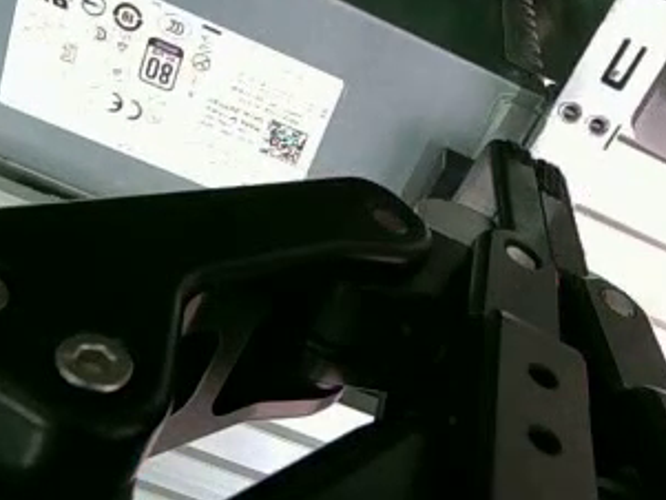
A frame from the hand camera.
The distance between the lens and the surface at [109, 428] is 72 millimetres.
The surface at [1, 151] lies at roughly 237 millimetres from the camera.
Between the surface at [381, 496] and the surface at [616, 366], the nearer to the camera turns out to be the surface at [381, 496].
The range from the camera to the surface at [29, 129] is 232 millimetres.
From where the picture was taken, the surface at [178, 209] is about 101 millimetres away.
The z-distance from the camera to the surface at [186, 144] is 228 millimetres.
